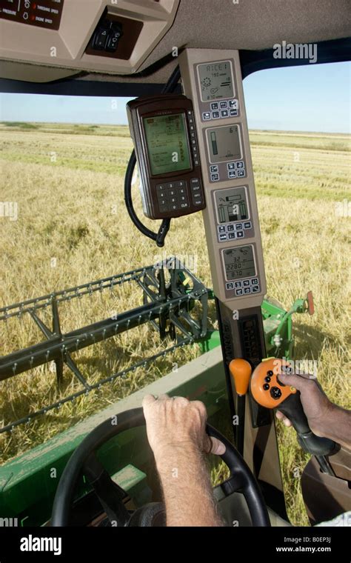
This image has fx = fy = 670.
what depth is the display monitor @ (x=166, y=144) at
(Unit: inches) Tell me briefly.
Measured from the camera, the display monitor @ (x=166, y=144) is 55.6 inches away.
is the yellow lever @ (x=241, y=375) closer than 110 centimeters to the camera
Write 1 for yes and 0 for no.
0
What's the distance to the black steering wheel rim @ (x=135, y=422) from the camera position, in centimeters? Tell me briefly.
Looking through the camera, the black steering wheel rim @ (x=135, y=422) is about 117.1 centimeters away.
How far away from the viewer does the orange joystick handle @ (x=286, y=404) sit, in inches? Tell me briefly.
The estimated depth of the orange joystick handle @ (x=286, y=404) from the camera is 51.6 inches.
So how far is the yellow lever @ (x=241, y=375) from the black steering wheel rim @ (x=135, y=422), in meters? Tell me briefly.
Between the yellow lever @ (x=241, y=375) and the black steering wheel rim @ (x=135, y=422), the distance is 0.387 meters.
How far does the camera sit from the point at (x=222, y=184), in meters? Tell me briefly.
In camera coordinates, the point at (x=222, y=184) has a depth of 1.460 meters.
